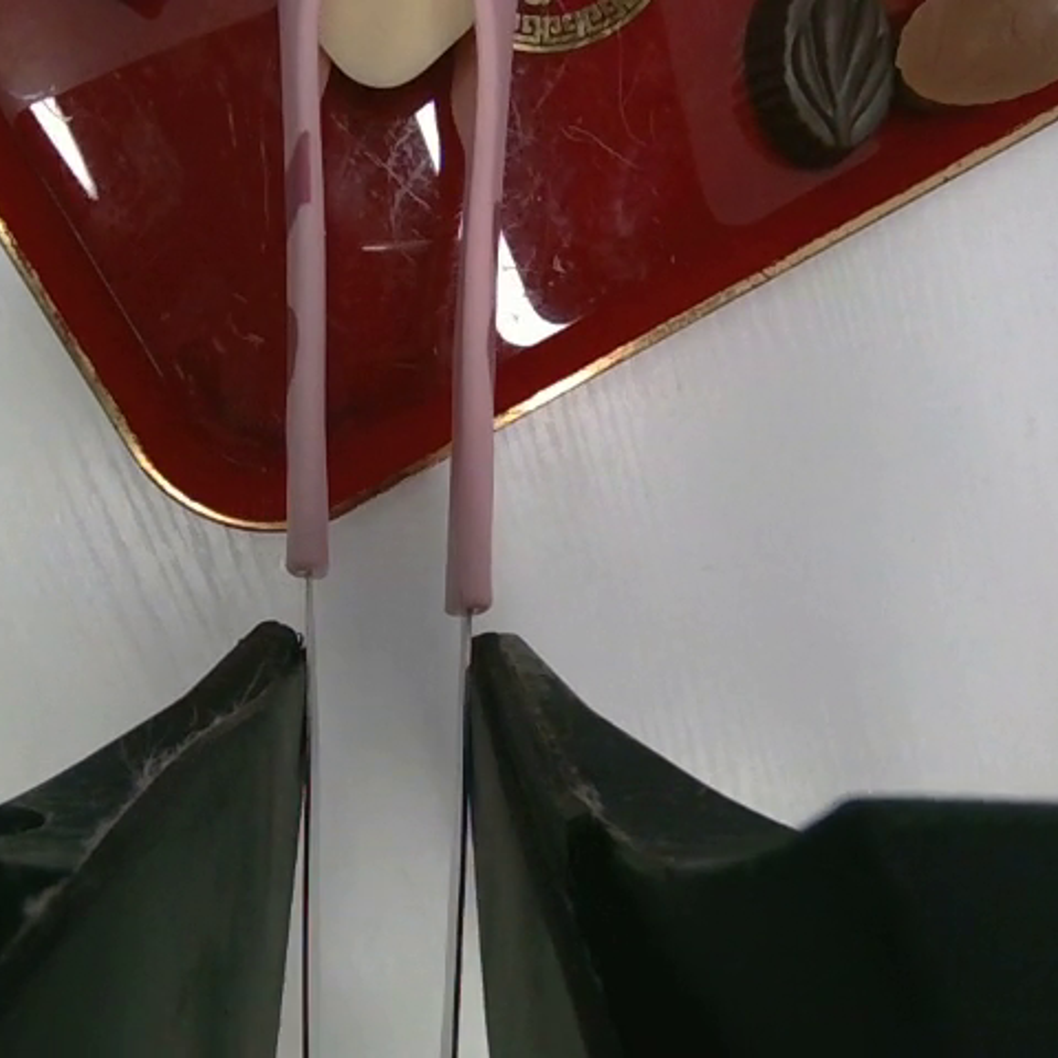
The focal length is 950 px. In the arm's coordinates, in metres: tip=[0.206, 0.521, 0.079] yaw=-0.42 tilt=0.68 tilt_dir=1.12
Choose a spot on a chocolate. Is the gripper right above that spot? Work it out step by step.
Chocolate: pixel (821, 45)
Going straight down, the gripper lands at: (384, 555)
Gap right in the image: about 0.079 m
Gap up in the image: about 0.100 m
Image right, in the arm's axes = (cos(yaw), sin(yaw)) = (cos(-0.42), sin(-0.42)) = (0.913, -0.408)
Image up, in the arm's axes = (-sin(yaw), cos(yaw)) = (0.408, 0.913)
Move = gap right * image right + gap up * image up = 0.079 * (0.913, -0.408) + 0.100 * (0.408, 0.913) = (0.113, 0.059) m
Target = tip + move = (0.206, 0.521) + (0.113, 0.059) = (0.319, 0.580) m
Length of the move = sqrt(0.113^2 + 0.059^2) = 0.127 m
Lined up (within 0.02 m)? 0.127 >= 0.02, so no
